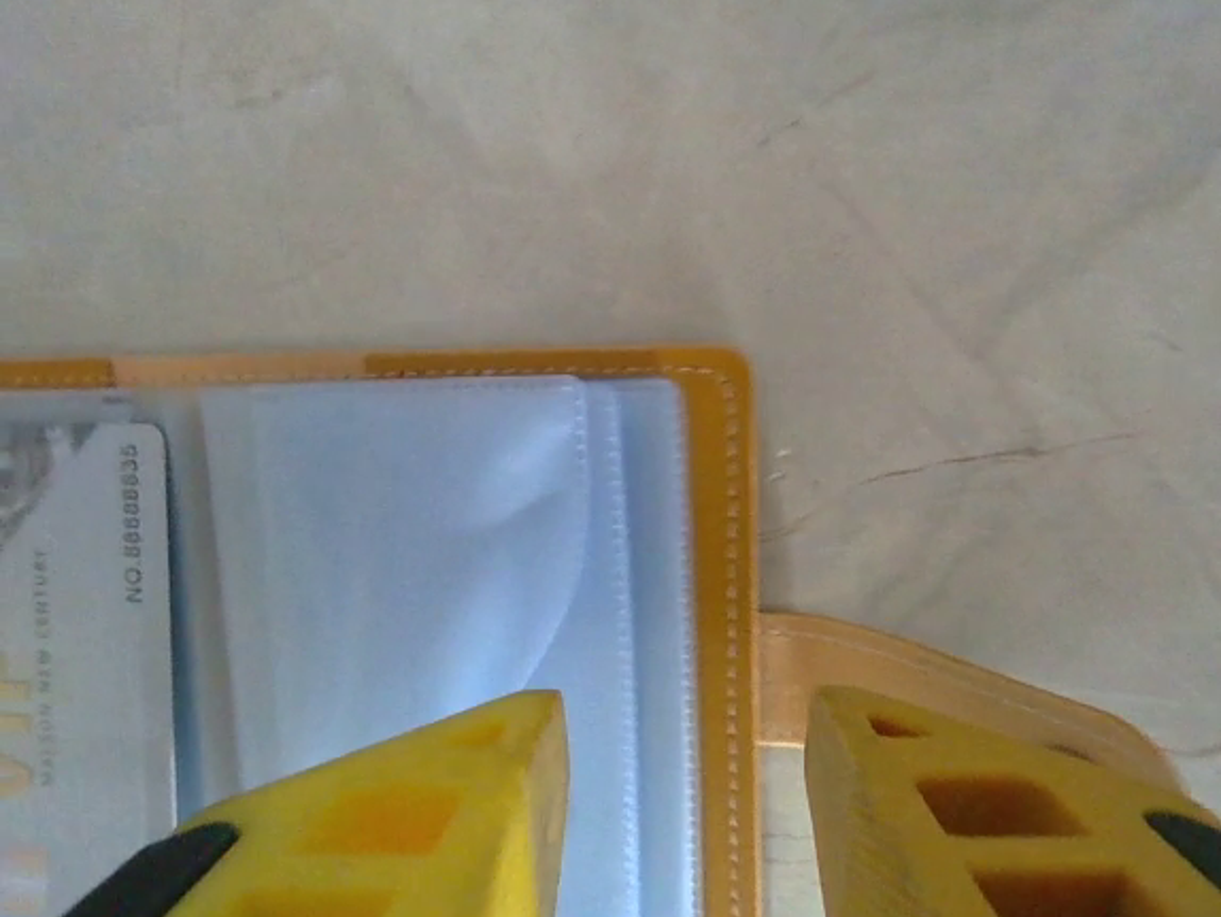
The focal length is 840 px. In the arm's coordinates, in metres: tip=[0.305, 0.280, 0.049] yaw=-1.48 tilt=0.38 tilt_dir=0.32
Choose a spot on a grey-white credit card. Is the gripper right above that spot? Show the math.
Grey-white credit card: pixel (88, 741)
Going straight down, the gripper lands at: (702, 636)
Error right in the picture ≈ -0.101 m
Error up in the picture ≈ -0.020 m
Picture right, in the arm's axes = (cos(yaw), sin(yaw)) = (cos(-1.48), sin(-1.48)) = (0.091, -0.996)
Picture up, in the arm's axes = (-sin(yaw), cos(yaw)) = (0.996, 0.091)
Move = error right × picture right + error up × picture up = -0.101 × (0.091, -0.996) + (-0.020) × (0.996, 0.091) = (-0.029, 0.099) m
New position = tip + move = (0.305, 0.280) + (-0.029, 0.099) = (0.276, 0.379) m
Length of the move = √((-0.029)² + 0.099²) = 0.103 m
Lined up (within 0.02 m)? 0.103 ≥ 0.02, so no
